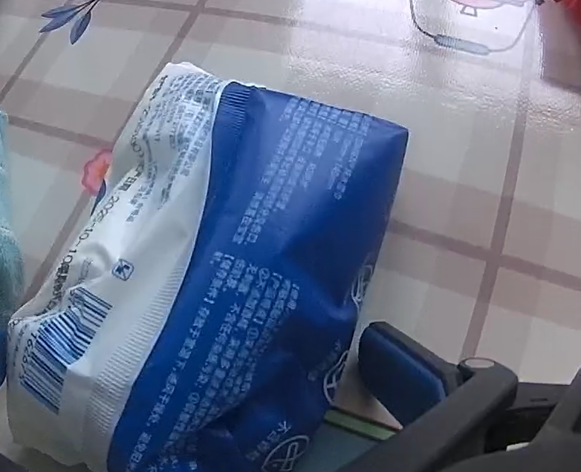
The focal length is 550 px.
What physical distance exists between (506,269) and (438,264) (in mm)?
24

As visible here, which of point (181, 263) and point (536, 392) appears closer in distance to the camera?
point (536, 392)

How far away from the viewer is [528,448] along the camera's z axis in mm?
72

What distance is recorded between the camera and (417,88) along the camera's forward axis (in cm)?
21.2

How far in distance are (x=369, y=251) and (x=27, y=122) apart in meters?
0.17

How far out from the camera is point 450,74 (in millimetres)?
213

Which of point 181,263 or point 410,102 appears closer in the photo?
point 181,263

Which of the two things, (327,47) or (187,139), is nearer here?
(187,139)

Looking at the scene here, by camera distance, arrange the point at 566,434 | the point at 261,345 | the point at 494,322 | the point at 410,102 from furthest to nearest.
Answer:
1. the point at 410,102
2. the point at 494,322
3. the point at 261,345
4. the point at 566,434

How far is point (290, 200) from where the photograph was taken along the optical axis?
0.13 meters

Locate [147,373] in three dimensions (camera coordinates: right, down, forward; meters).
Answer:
(-0.031, 0.031, 0.119)

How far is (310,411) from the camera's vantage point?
0.429ft

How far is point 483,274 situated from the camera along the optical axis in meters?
0.18

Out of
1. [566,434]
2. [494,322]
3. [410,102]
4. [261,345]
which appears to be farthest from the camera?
[410,102]

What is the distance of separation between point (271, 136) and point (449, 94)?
101 millimetres

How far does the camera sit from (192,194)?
5.39 inches

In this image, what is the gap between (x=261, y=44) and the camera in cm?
23.1

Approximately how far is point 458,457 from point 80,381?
8.5cm

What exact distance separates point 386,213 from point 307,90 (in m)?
0.09

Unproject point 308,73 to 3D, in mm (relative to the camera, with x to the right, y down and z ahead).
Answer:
(9, -66, 221)

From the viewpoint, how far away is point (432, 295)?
177mm

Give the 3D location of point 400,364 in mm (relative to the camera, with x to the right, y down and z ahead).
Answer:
(26, 29, 124)

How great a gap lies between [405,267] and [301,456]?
72 millimetres
